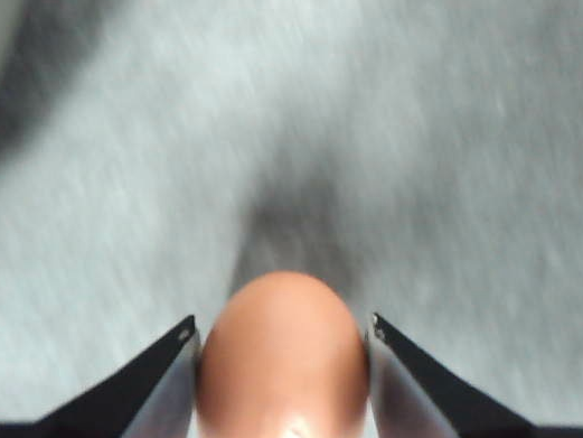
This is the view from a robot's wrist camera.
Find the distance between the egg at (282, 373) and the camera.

About 0.103 metres

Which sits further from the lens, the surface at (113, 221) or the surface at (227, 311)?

The surface at (113, 221)

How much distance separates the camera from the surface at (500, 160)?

About 0.143 metres

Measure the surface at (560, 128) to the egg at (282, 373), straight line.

About 0.102 metres

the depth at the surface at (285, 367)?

About 0.103 metres

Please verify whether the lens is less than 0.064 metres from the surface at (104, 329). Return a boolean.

False

